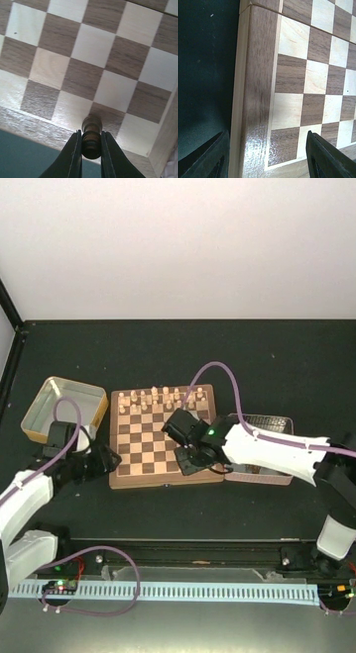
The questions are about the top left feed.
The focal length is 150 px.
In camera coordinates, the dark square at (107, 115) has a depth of 0.129 m.
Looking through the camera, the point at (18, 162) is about 0.164 m away.
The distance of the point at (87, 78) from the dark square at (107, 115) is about 0.038 m.
